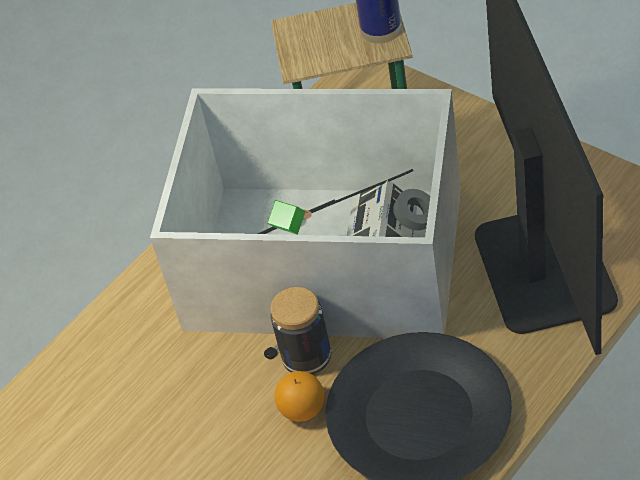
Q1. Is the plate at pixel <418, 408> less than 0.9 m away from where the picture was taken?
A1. no

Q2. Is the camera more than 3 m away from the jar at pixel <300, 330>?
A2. no

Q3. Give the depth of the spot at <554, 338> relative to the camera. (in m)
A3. around 2.14 m

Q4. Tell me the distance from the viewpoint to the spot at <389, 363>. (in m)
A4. around 2.14 m

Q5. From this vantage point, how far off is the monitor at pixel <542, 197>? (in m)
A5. around 2.06 m

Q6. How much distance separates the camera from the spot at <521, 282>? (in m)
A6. around 2.20 m

